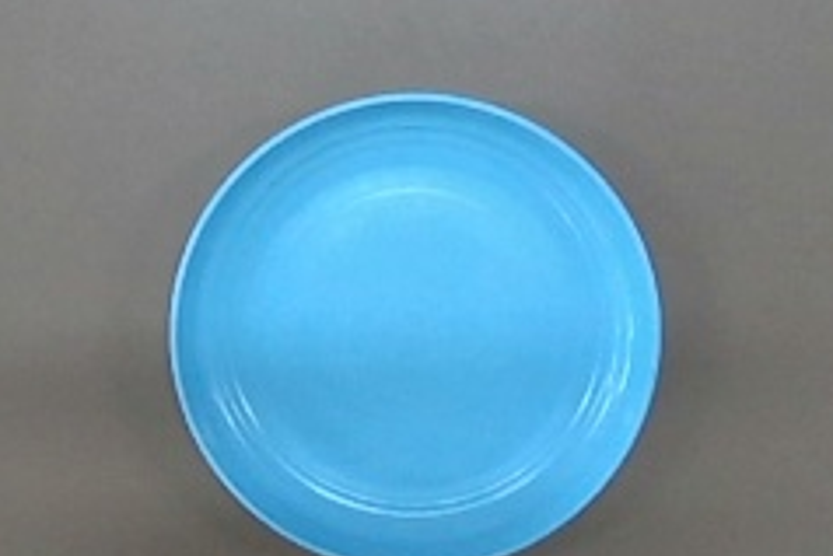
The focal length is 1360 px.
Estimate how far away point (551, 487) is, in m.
0.561
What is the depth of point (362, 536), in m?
0.564
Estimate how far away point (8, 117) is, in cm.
56.4
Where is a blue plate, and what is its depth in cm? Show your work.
Pixel: (414, 309)
Opposite edges: (173, 333), (659, 333)
Size in the image = 659 - 173 = 486 px
Physical size ≈ 19.6 cm
Depth = focal length * physical size / size in the image = 1360 * 19.6 / 486 = 54.8 cm
